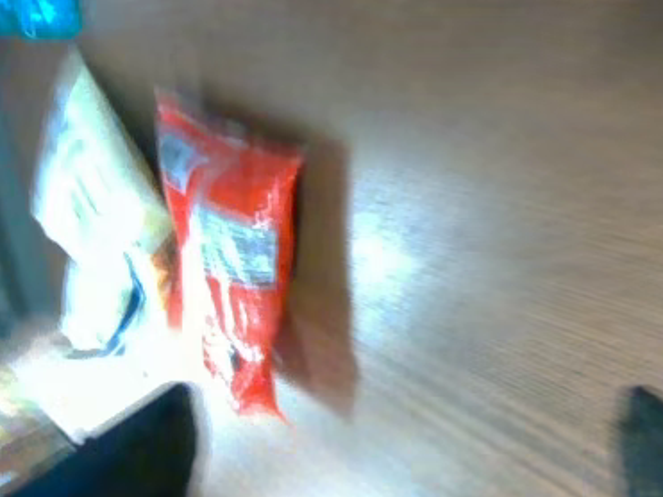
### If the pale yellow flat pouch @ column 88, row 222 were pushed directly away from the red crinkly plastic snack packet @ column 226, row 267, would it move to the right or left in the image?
left

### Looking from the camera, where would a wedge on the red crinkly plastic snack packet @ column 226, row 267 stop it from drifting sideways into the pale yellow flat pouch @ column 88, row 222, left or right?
left

